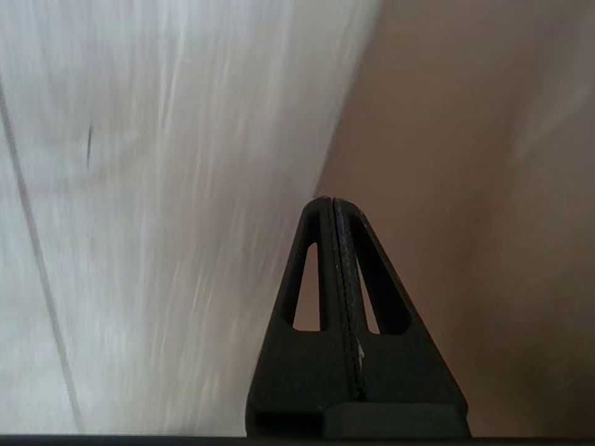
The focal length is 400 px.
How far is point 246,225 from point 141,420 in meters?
0.177

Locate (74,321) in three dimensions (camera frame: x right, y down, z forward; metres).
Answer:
(-0.111, 0.049, 0.199)

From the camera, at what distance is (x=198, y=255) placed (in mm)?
194

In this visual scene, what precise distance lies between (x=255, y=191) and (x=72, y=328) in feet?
0.390

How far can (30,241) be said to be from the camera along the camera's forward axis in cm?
16.2

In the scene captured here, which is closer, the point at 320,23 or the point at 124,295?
the point at 320,23

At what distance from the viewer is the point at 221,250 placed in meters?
0.196

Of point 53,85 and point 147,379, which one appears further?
point 147,379

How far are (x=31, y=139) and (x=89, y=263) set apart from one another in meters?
0.063

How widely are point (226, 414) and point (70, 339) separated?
0.142 meters

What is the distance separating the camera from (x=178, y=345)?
23.4 cm

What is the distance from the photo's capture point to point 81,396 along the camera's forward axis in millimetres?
239

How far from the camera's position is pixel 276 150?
16.9 cm

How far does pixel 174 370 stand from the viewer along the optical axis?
24.8cm

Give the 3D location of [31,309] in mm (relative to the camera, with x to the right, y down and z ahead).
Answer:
(-124, 40, 185)

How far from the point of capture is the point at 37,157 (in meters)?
0.140

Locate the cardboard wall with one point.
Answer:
(488, 217)

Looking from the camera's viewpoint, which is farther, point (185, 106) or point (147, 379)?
point (147, 379)
